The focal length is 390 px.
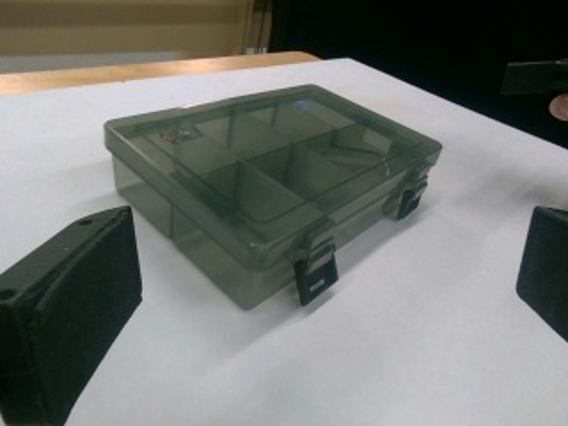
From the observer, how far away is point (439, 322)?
21.0 cm

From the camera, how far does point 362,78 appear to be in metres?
0.558

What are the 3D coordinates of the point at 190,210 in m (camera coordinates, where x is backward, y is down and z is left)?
(-0.186, -0.001, 0.045)

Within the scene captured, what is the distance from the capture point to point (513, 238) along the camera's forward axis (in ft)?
0.961

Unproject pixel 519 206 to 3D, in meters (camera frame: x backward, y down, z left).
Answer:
(-0.334, -0.005, -0.206)

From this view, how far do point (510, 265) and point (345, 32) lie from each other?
1.181 meters

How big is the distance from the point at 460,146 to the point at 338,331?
1.026 ft

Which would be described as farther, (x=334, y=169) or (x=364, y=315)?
(x=334, y=169)

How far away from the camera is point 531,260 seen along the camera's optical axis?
9.0 cm

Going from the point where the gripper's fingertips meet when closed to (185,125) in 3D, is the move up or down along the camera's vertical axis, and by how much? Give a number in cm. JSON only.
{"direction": "up", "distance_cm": 5.8}

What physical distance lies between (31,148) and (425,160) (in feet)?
0.906

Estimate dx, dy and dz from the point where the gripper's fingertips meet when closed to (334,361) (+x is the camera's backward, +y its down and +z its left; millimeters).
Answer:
(-67, 67, -13)

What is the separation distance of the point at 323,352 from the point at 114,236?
13.0 cm

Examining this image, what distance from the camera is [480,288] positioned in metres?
0.239

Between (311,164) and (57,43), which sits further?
(57,43)

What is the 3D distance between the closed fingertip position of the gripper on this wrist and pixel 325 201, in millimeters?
92

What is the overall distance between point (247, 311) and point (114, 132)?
125 mm

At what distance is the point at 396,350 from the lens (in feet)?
0.622

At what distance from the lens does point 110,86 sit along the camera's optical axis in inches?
14.77

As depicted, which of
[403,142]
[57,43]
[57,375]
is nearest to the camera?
[57,375]

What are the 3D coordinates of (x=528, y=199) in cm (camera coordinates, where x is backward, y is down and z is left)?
(-35.0, -1.2, -22.5)

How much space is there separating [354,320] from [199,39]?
1.742 m

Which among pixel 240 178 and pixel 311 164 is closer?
pixel 240 178

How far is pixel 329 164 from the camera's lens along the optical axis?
0.784 ft

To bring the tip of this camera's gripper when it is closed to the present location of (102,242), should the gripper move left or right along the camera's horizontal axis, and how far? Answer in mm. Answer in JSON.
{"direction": "left", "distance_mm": 46}

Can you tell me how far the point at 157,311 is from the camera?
18.2 centimetres

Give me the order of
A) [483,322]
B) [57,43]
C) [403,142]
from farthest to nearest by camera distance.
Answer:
[57,43], [403,142], [483,322]
